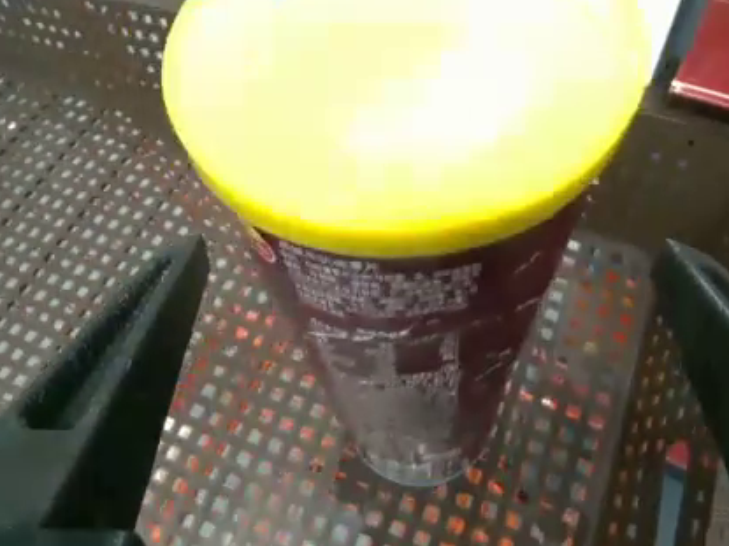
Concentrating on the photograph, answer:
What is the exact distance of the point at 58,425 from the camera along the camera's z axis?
82 millimetres

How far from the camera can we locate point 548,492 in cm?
25.7

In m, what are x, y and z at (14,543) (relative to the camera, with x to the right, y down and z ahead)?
(-0.039, 0.030, 0.063)

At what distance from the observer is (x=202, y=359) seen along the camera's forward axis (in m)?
0.307

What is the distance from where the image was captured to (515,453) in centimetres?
26.9

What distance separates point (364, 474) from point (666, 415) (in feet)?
0.446

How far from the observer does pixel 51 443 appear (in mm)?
75

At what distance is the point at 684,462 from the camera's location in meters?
0.199

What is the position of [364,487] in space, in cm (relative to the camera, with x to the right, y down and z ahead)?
(0.0, 10.2, 26.9)

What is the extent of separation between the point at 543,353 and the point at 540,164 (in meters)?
0.230

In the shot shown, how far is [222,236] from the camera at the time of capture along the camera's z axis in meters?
0.334

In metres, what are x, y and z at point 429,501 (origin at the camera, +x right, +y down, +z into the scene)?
(0.030, 0.106, 0.264)

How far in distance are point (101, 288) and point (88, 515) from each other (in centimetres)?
27.8

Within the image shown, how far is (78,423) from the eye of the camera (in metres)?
0.079

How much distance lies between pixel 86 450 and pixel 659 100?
0.258 meters

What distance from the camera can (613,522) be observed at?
237 millimetres
